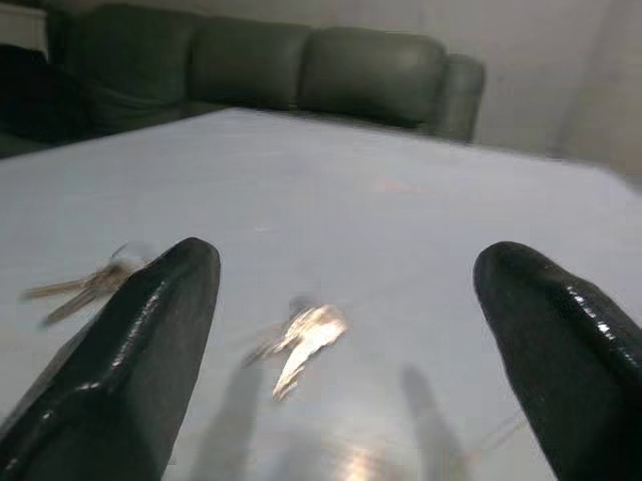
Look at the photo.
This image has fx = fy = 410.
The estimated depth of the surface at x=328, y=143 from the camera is 720 mm.
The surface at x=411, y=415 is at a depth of 181 mm.
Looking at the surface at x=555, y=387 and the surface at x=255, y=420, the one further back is the surface at x=255, y=420.
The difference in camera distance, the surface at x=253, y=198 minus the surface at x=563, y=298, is 340 mm.
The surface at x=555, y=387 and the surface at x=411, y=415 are 122 mm apart.
